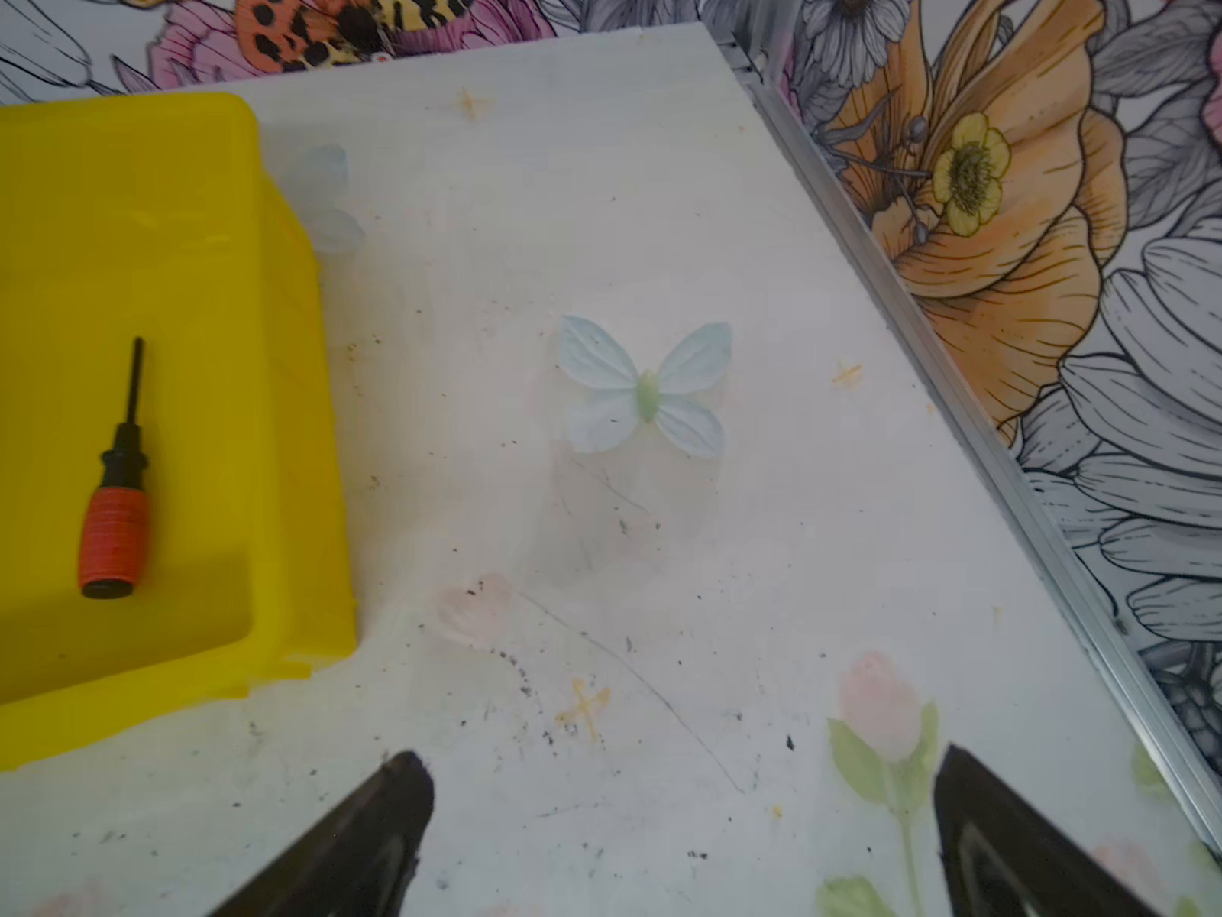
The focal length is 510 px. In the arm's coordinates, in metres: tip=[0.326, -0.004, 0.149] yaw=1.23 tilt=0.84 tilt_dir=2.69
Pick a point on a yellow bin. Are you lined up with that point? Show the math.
Yellow bin: at (131, 231)
Where the gripper would land if it went straight down: (637, 724)
Error right in the image ≈ -0.256 m
Error up in the image ≈ 0.215 m
Image right, in the arm's axes = (cos(yaw), sin(yaw)) = (cos(1.23), sin(1.23)) = (0.334, 0.942)
Image up, in the arm's axes = (-sin(yaw), cos(yaw)) = (-0.942, 0.334)
Move = error right · image right + error up · image up = -0.256 · (0.334, 0.942) + 0.215 · (-0.942, 0.334) = (-0.288, -0.169) m
Target = tip + move = (0.326, -0.004) + (-0.288, -0.169) = (0.038, -0.173) m
Distance to move = √((-0.288)² + (-0.169)²) = 0.334 m
Lined up (within 0.02 m)? 0.334 ≥ 0.02, so no
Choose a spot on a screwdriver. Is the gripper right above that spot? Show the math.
Screwdriver: at (116, 523)
Where the gripper would land if it went straight down: (637, 724)
Error right in the image ≈ -0.216 m
Error up in the image ≈ 0.074 m
Image right, in the arm's axes = (cos(yaw), sin(yaw)) = (cos(1.23), sin(1.23)) = (0.334, 0.942)
Image up, in the arm's axes = (-sin(yaw), cos(yaw)) = (-0.942, 0.334)
Move = error right · image right + error up · image up = -0.216 · (0.334, 0.942) + 0.074 · (-0.942, 0.334) = (-0.142, -0.179) m
Target = tip + move = (0.326, -0.004) + (-0.142, -0.179) = (0.184, -0.183) m
Distance to move = √((-0.142)² + (-0.179)²) = 0.228 m
Lined up (within 0.02 m)? 0.228 ≥ 0.02, so no
